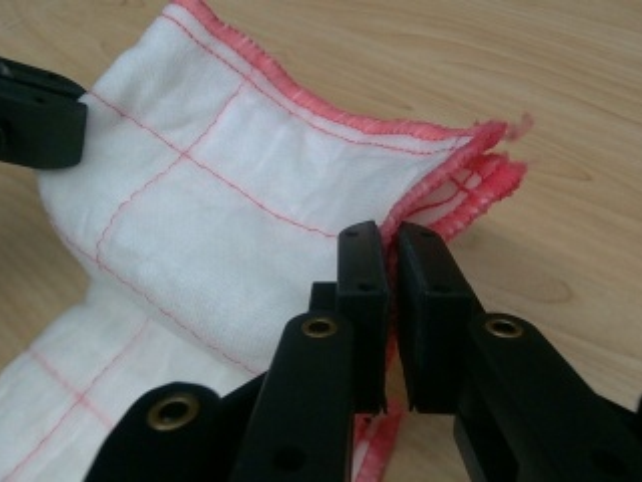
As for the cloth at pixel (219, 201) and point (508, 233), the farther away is point (508, 233).
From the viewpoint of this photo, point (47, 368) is 7.0 inches away.
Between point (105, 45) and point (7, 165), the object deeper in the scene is point (105, 45).
